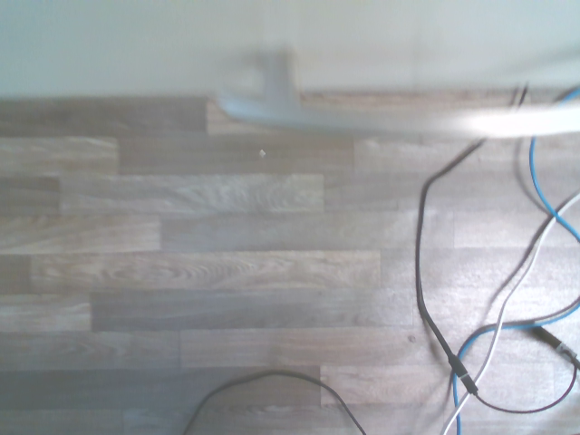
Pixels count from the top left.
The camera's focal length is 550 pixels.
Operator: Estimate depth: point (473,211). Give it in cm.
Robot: 92.0cm, roughly.
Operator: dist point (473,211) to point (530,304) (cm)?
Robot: roughly 18.1cm
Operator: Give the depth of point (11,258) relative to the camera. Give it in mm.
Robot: Close to 923mm.
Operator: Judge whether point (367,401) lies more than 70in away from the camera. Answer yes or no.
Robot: no
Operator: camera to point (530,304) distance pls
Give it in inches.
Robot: The camera is 36.4in from point (530,304).
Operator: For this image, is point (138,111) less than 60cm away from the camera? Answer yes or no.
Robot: no
